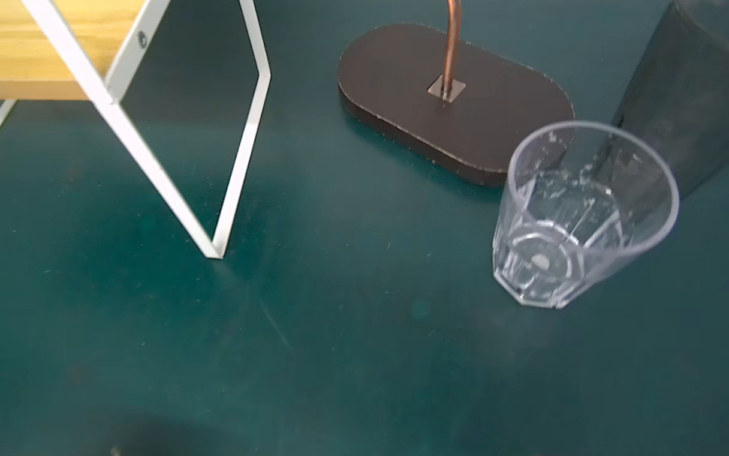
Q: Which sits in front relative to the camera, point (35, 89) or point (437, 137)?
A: Point (35, 89).
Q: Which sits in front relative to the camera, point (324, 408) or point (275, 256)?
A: Point (324, 408).
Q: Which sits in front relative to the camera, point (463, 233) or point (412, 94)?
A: Point (463, 233).
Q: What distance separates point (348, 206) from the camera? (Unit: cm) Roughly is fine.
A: 35 cm.
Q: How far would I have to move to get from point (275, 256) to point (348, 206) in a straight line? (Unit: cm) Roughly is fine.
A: 7 cm.
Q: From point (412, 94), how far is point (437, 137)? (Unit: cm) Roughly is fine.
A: 5 cm.
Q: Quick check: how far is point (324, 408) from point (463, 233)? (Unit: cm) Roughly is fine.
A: 17 cm.
